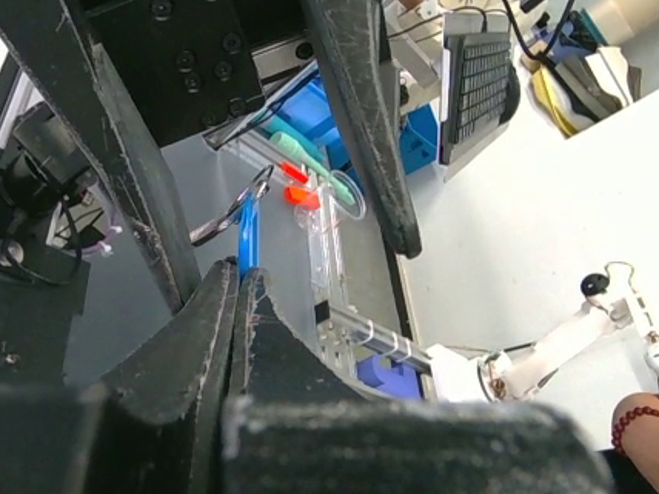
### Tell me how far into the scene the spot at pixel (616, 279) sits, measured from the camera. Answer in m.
0.942 m.

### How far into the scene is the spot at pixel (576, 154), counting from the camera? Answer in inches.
103.5 in.

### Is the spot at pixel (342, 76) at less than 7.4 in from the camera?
Yes.

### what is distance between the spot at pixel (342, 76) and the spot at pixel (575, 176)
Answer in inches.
105.1 in.

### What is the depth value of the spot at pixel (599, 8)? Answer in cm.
292.2 cm.

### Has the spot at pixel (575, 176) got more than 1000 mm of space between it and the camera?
Yes.

